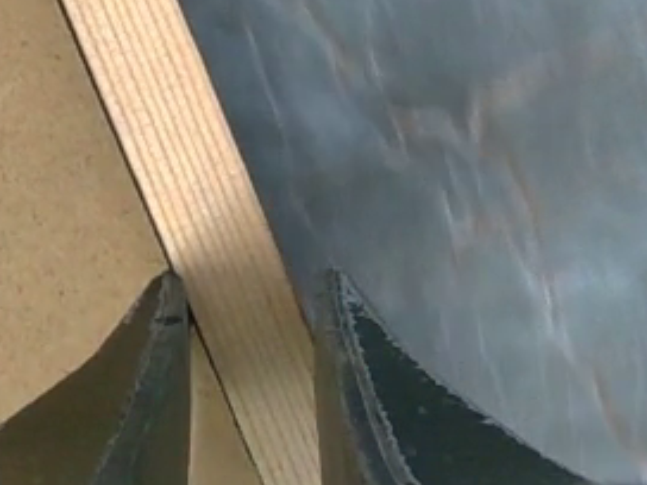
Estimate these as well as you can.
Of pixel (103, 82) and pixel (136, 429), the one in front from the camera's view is pixel (136, 429).
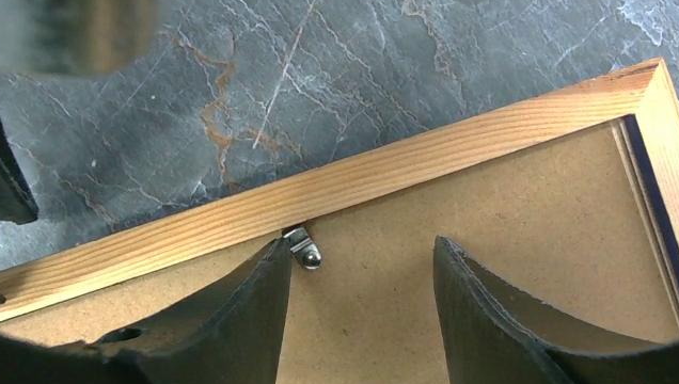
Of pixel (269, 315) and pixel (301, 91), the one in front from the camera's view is pixel (269, 315).
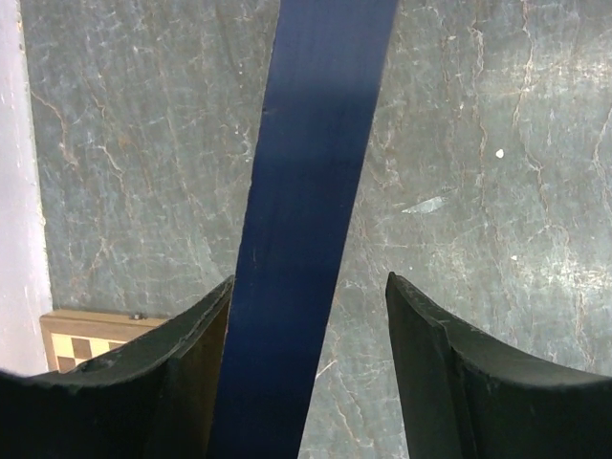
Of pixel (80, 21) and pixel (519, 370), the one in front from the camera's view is pixel (519, 370).
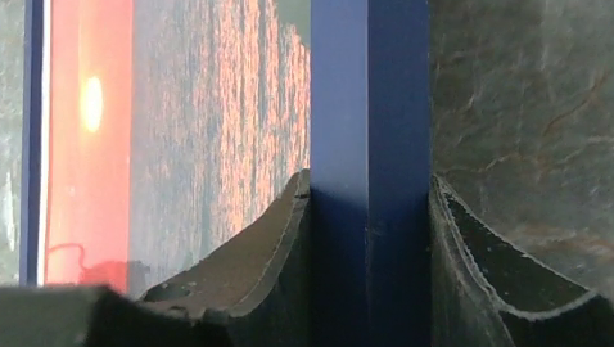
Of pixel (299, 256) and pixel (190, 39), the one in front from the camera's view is pixel (299, 256).
